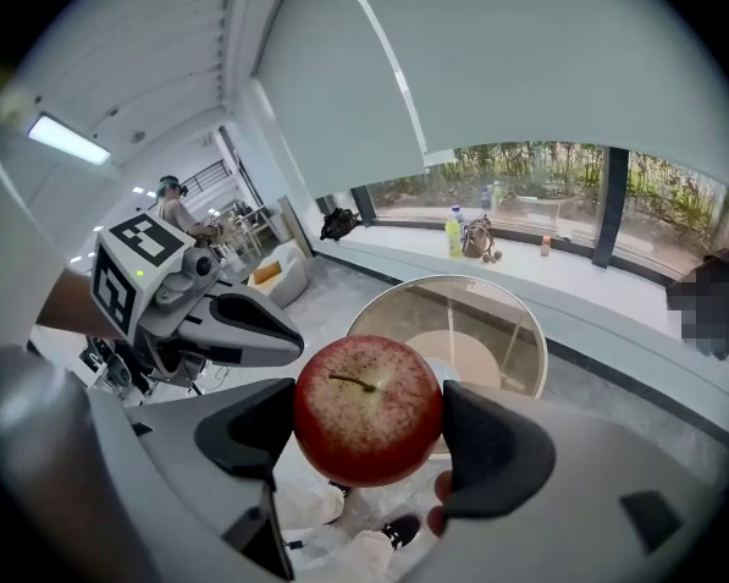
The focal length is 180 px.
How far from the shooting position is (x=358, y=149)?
1.171m

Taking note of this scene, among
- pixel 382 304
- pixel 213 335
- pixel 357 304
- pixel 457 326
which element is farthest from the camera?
pixel 357 304

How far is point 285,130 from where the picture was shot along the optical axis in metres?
1.628

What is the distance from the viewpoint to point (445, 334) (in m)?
0.693

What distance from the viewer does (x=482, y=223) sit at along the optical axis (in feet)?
2.557

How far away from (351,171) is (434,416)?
170.2 centimetres

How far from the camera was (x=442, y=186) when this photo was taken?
1125 millimetres

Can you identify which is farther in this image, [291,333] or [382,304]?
[382,304]

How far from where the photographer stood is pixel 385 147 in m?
1.008

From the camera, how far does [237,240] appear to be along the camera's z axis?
390.1 cm

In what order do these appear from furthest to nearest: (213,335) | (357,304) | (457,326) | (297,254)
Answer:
(297,254) > (357,304) > (457,326) > (213,335)

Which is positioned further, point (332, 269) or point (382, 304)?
point (332, 269)

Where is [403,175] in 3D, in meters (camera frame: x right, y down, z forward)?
(0.253, -0.752, 1.067)

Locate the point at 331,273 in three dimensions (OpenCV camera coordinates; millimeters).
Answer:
(-394, -219, 2179)

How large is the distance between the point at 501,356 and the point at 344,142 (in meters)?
1.653

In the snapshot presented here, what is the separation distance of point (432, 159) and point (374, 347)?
1279 millimetres

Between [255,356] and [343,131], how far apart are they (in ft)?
5.300

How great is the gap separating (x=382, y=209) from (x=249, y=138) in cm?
238.4

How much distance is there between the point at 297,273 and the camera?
6.389 ft

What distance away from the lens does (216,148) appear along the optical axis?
476.9cm

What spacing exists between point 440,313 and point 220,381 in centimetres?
195.6

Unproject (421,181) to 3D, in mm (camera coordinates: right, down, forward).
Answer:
(425, -815, 1216)

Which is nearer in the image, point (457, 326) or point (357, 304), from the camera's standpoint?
point (457, 326)
